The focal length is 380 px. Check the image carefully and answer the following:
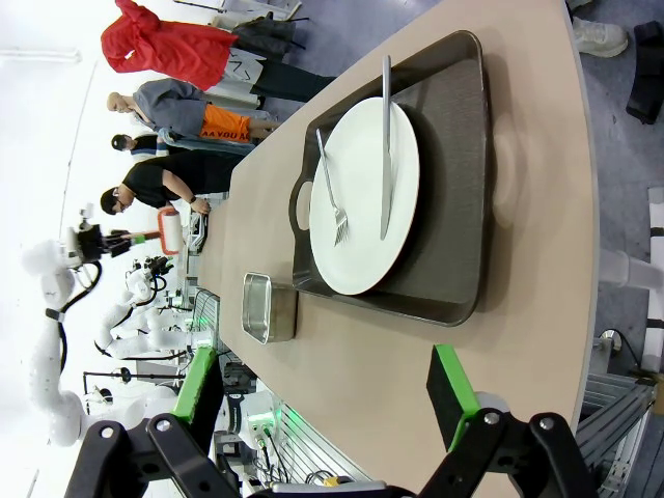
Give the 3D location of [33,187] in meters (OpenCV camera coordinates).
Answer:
(-3.798, -0.860, 3.631)

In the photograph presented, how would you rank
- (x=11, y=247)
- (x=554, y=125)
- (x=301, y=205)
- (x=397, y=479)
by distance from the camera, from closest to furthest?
(x=554, y=125)
(x=397, y=479)
(x=301, y=205)
(x=11, y=247)

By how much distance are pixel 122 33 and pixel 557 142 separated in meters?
2.412

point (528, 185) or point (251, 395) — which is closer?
point (528, 185)

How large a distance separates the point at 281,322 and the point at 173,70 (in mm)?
2067

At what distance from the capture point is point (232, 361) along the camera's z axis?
2.143 metres

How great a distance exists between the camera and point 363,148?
1.600 feet

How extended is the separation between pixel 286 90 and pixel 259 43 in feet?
3.171

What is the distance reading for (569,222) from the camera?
9.70 inches

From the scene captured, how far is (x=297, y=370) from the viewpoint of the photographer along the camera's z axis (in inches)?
25.55

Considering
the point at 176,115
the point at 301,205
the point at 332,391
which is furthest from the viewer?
the point at 176,115

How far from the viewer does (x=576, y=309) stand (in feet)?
0.769

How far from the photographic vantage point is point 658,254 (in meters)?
0.782

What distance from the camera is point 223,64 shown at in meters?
2.062

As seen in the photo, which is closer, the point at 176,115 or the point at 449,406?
the point at 449,406

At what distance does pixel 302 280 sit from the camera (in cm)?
62.0

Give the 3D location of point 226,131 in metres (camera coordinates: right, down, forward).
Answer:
(-0.946, -1.096, 3.120)

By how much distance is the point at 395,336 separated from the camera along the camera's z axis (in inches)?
16.59

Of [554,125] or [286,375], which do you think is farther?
[286,375]

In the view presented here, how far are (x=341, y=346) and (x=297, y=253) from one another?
0.192 meters

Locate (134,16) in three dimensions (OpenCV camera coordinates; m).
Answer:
(-1.155, -1.386, 1.648)

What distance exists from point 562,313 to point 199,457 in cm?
26.3

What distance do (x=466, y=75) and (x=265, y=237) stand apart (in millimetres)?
624
